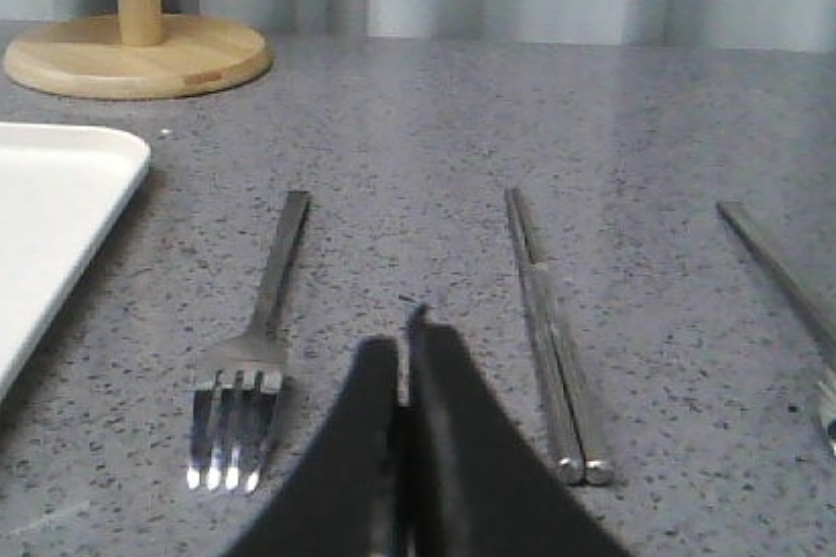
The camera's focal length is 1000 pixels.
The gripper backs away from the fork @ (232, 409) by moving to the right.
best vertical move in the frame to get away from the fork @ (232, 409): up
